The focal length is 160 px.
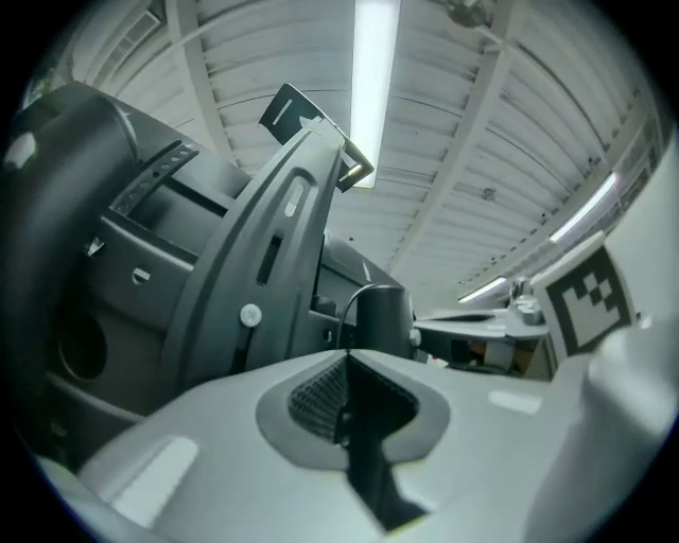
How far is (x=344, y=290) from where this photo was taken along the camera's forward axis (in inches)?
10.59

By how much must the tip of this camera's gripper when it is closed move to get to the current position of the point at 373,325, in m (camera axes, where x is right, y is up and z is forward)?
(0.016, 0.011, 0.011)

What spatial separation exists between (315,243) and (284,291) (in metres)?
0.048

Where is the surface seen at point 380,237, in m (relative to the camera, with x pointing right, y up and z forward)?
(0.468, 0.431, 1.975)

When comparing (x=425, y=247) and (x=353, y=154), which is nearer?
(x=353, y=154)

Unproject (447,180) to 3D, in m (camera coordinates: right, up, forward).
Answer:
(0.843, 0.735, 1.070)

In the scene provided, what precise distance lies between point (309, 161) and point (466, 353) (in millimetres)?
225

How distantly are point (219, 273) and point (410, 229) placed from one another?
197.3 centimetres

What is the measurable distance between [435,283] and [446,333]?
3.272 m

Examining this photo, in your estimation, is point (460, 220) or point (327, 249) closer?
point (327, 249)

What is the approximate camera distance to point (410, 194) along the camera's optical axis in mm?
1416

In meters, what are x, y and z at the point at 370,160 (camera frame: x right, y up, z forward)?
(0.167, 0.676, 0.861)

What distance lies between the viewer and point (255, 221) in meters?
0.090

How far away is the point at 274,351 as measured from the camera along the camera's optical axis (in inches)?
3.39

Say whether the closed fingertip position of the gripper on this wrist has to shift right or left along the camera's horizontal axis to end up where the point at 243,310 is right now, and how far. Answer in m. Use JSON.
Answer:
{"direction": "left", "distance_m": 0.058}

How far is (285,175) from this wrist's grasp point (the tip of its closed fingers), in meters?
0.145

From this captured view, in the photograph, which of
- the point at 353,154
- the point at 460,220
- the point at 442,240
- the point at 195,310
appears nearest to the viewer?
the point at 195,310

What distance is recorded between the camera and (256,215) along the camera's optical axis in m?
0.091

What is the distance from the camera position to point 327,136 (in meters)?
0.197

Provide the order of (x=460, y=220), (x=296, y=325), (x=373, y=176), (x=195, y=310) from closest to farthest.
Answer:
(x=195, y=310) → (x=296, y=325) → (x=373, y=176) → (x=460, y=220)

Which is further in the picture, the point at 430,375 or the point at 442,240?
the point at 442,240

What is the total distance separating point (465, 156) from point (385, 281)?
1.285 meters

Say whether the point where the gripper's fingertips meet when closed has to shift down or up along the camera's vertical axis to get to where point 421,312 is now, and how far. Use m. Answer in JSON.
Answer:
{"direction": "down", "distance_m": 0.826}

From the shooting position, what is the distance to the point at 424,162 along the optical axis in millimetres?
1118

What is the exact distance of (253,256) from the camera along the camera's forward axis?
8.3 centimetres

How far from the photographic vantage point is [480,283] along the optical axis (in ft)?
8.311

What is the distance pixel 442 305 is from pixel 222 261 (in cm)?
380.9
